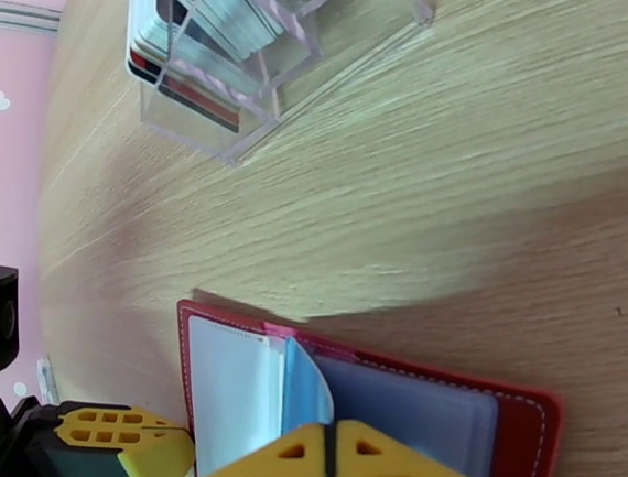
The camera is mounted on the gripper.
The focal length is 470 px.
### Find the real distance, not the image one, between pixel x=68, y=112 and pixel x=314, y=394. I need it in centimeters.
44 cm

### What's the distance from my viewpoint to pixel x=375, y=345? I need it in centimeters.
12 cm

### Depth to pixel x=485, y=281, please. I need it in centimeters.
10 cm

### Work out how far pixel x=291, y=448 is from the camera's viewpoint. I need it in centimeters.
8 cm

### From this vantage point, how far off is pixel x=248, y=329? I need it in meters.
0.16 m

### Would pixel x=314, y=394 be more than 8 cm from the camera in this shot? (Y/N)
Y

